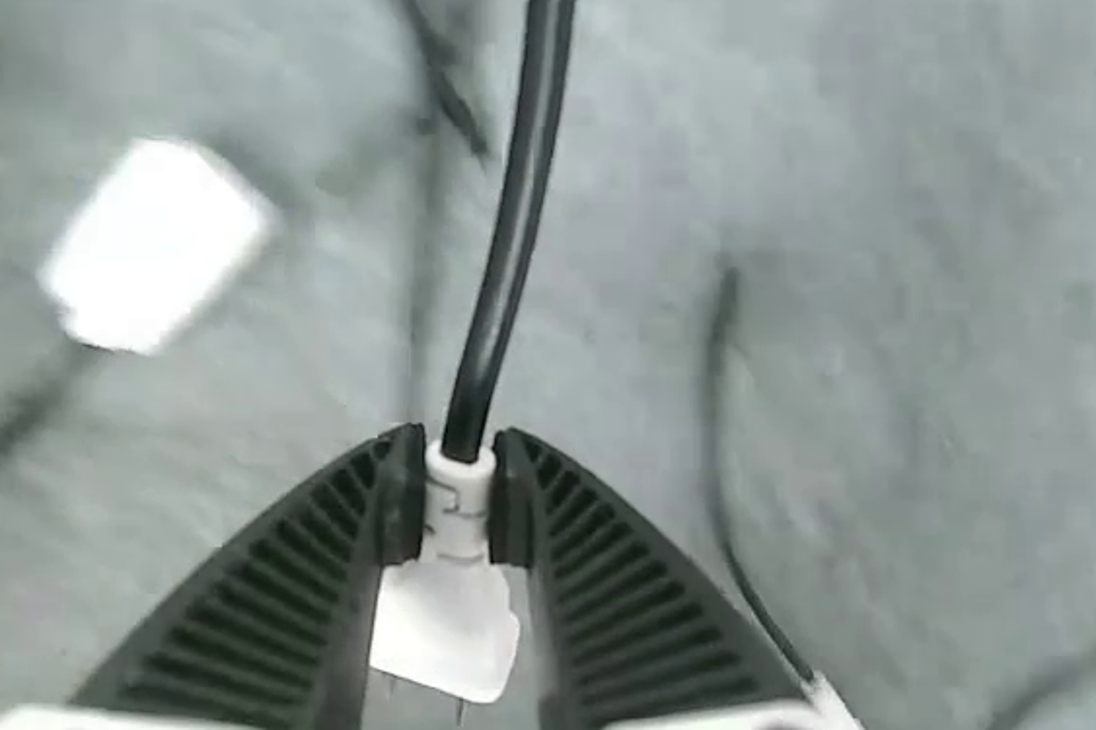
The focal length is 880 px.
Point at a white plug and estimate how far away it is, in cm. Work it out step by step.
Position in the image: (172, 224)
Endpoints: (68, 333), (226, 164)
Size in the image = sqrt((226 - 68)**2 + (333 - 164)**2) = 231 px
True size ~ 6.2 cm
Depth = focal length * true size / size in the image = 880 * 6.2 / 231 = 23.6 cm
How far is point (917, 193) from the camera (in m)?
0.26
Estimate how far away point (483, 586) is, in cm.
13.5
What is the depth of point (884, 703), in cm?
27.4
